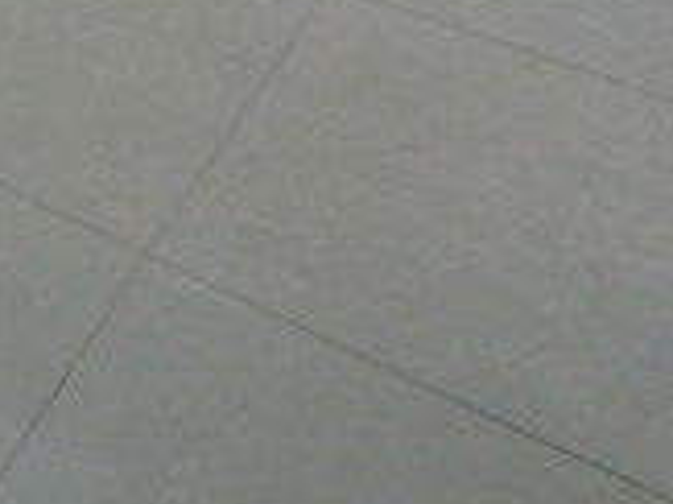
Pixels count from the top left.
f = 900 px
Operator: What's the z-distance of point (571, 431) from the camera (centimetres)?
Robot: 18.4 cm
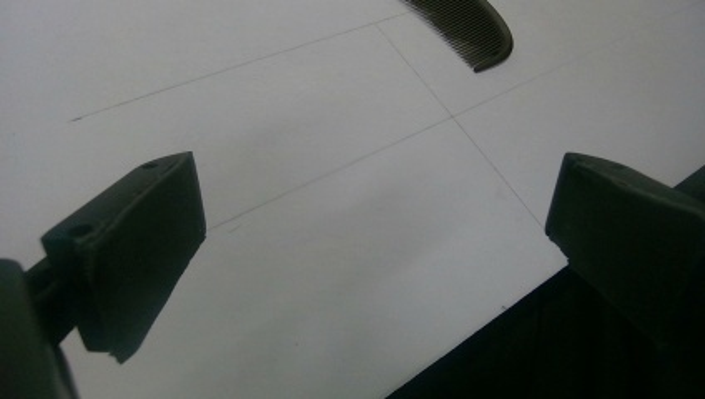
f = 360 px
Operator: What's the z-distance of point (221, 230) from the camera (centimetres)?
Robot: 17.6 cm
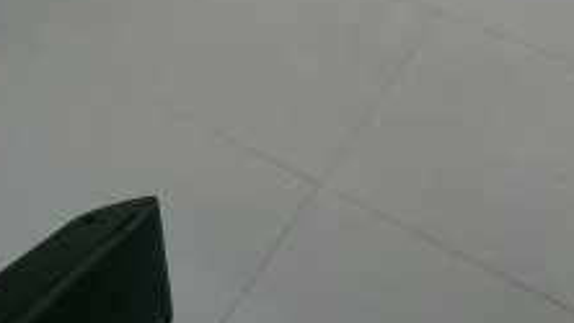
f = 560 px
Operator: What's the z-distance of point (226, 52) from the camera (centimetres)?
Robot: 24.3 cm
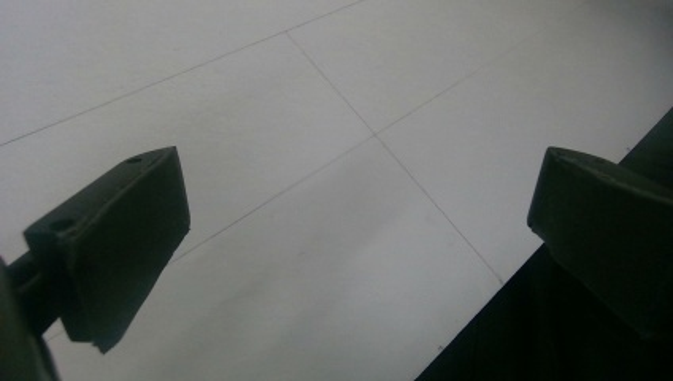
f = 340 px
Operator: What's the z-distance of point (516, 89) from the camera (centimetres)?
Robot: 24.2 cm
